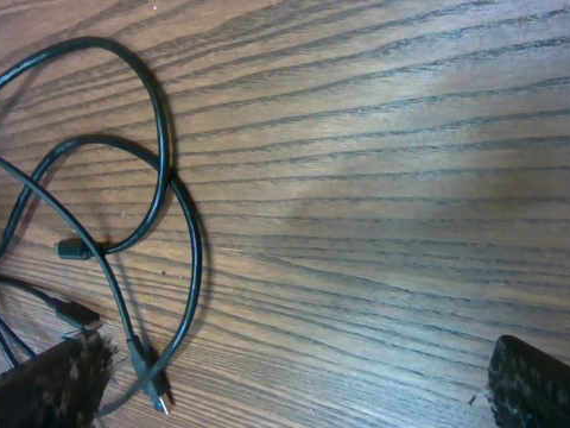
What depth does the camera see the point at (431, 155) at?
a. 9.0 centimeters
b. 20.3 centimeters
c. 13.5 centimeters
c
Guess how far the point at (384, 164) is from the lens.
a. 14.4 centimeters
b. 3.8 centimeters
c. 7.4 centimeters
a
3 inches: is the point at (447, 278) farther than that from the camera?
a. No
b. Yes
b
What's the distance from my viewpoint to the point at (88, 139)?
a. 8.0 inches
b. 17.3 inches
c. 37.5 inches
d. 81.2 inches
a
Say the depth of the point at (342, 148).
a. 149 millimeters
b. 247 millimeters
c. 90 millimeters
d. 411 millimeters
a
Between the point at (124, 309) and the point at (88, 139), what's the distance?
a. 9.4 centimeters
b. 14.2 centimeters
a
